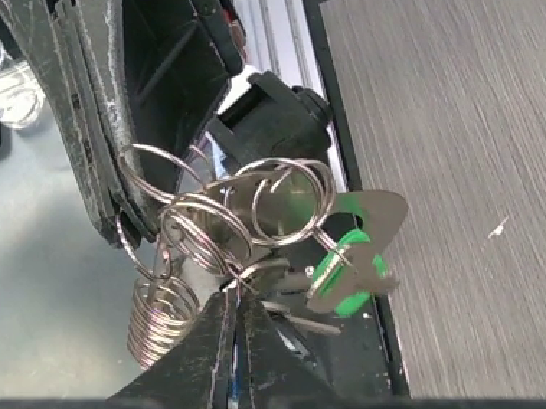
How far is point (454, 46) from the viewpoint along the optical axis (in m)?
0.567

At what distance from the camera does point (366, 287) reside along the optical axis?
5.72 inches

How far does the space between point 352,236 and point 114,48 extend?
0.080 m

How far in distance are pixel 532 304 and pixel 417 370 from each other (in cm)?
10.1

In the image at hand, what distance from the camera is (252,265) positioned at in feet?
0.478

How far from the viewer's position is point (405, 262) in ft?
1.591

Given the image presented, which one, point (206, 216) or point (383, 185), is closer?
point (206, 216)

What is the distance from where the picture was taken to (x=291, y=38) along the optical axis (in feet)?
2.084

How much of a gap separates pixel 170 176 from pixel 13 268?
544 mm

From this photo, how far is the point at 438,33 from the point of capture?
57.9 centimetres

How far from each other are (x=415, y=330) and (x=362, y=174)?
155 millimetres

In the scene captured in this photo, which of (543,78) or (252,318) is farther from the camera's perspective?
(543,78)

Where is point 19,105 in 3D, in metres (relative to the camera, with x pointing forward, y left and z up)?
(0.726, 0.330, 0.128)

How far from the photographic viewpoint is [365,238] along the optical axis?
143 mm

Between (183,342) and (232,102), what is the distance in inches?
13.66

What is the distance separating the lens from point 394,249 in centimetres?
49.4

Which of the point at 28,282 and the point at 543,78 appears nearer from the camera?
the point at 543,78

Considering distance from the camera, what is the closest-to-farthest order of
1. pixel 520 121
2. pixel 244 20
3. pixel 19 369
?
1. pixel 520 121
2. pixel 19 369
3. pixel 244 20

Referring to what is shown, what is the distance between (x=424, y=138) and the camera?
0.531m

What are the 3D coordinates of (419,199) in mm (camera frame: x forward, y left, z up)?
(506, -129, 4)

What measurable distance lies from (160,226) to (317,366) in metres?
0.349

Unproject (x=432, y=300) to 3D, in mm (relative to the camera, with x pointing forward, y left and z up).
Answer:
(462, -130, -79)

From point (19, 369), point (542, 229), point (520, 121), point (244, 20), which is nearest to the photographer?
point (542, 229)
